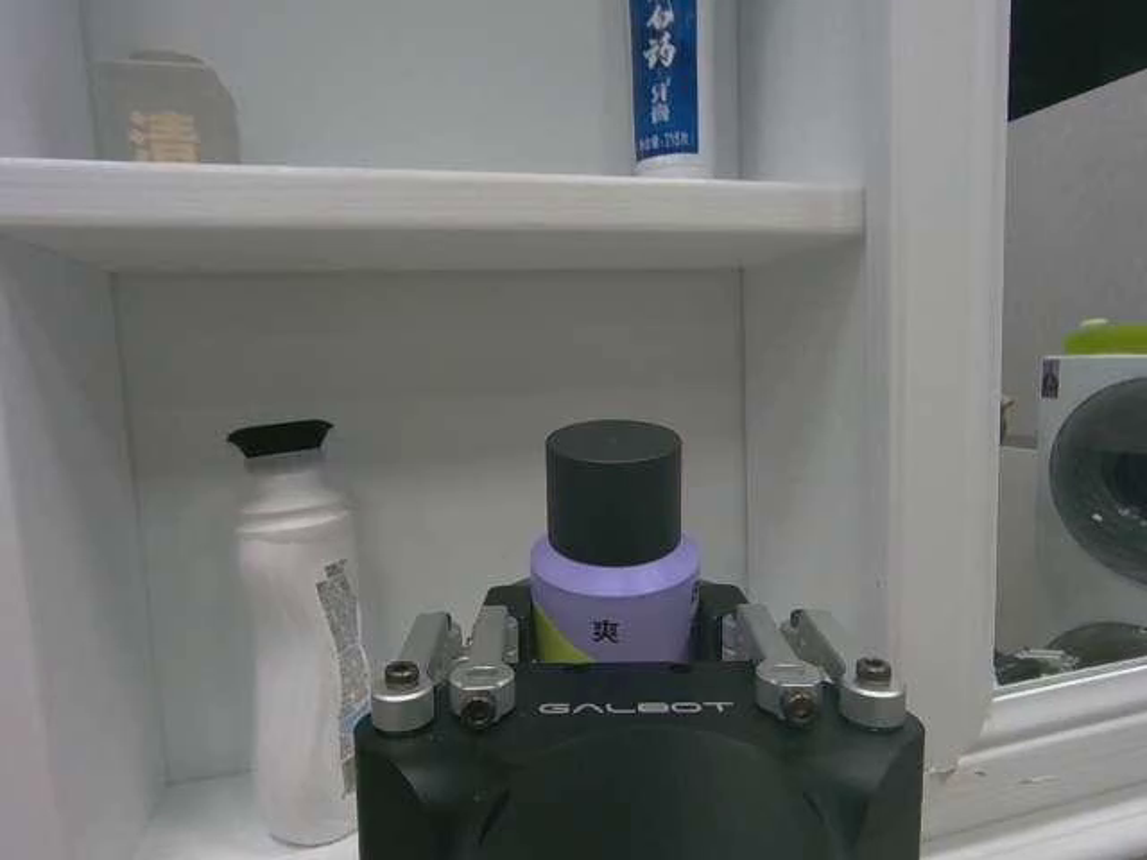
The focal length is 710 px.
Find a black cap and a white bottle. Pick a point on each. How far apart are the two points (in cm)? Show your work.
Black cap: pixel (264, 439), depth ≈ 23.6 cm
White bottle: pixel (296, 536), depth ≈ 23.3 cm
Difference in the image plane ≈ 3.4 cm
Depth difference = 23.6 - 23.3 = 0.3 cm
Distance = sqrt(difference in the image plane^2 + depth difference^2) = sqrt(3.4^2 + 0.3^2) = 3.4 cm
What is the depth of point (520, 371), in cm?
30.6
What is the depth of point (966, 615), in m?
0.232
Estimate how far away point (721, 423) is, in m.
0.332
